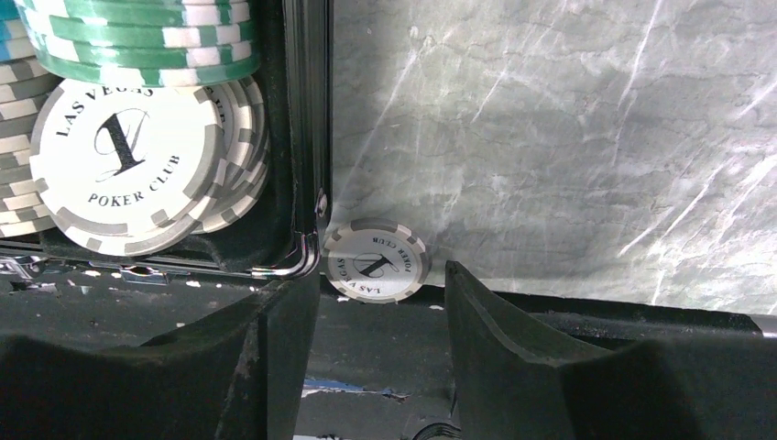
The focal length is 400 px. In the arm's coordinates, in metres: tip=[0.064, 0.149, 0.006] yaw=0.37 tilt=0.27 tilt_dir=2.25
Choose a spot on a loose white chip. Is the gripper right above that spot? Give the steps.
Loose white chip: at (377, 263)
Where the gripper would land: (380, 267)
Gap right in the image: about -0.001 m
Gap up in the image: about 0.001 m
Image right, in the arm's axes = (cos(yaw), sin(yaw)) = (cos(0.37), sin(0.37)) = (0.932, 0.362)
Image up, in the arm's axes = (-sin(yaw), cos(yaw)) = (-0.362, 0.932)
Move = gap right * image right + gap up * image up = -0.001 * (0.932, 0.362) + 0.001 * (-0.362, 0.932) = (-0.001, 0.001) m
Goal = tip + move = (0.064, 0.149) + (-0.001, 0.001) = (0.063, 0.150) m
Length of the move = sqrt((-0.001)^2 + 0.001^2) = 0.001 m
Lined up (within 0.02 m)? 0.001 < 0.02, so yes
